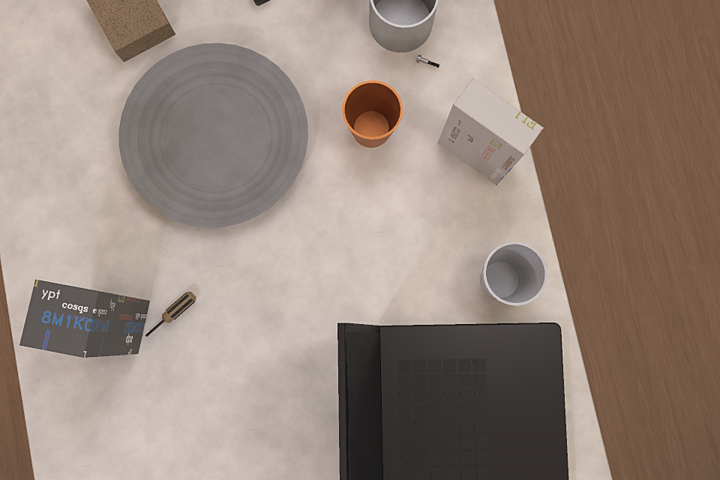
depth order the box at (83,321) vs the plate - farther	The plate
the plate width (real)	246 millimetres
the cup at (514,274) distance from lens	1005 millimetres
